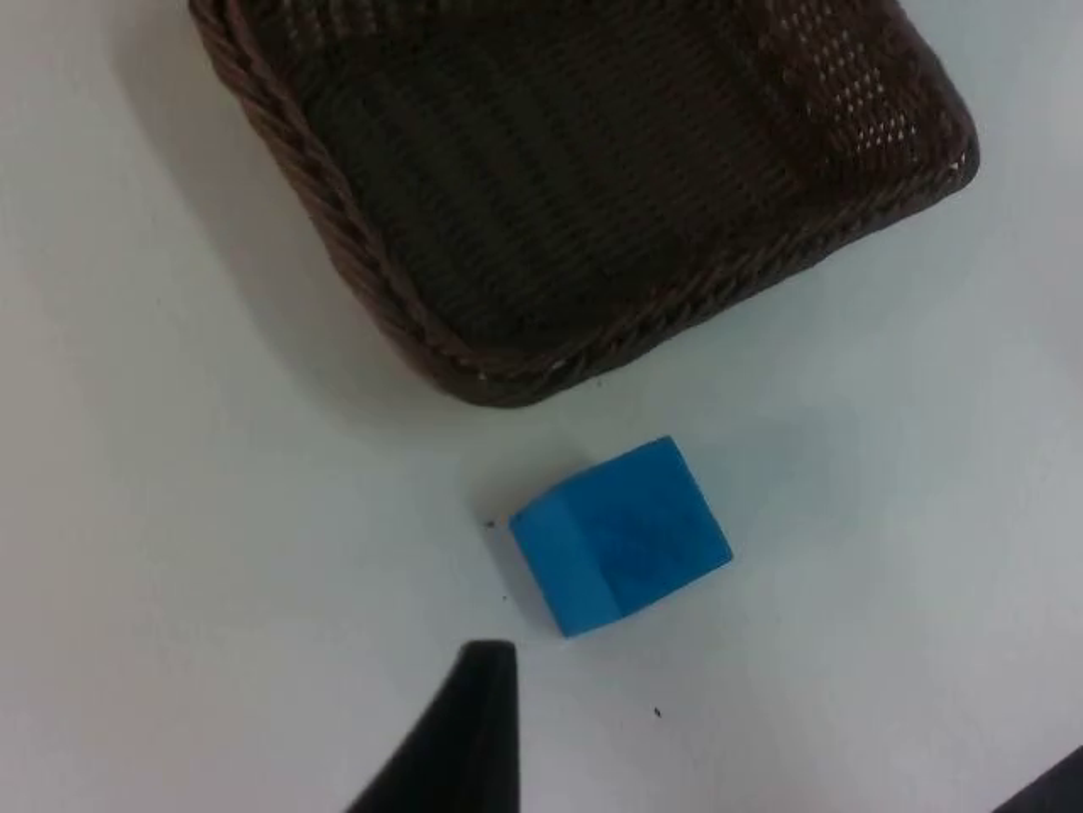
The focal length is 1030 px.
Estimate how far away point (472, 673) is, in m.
0.105
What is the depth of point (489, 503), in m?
0.379
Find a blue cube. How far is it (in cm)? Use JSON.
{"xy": [621, 536], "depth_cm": 33.7}
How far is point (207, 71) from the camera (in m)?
0.401
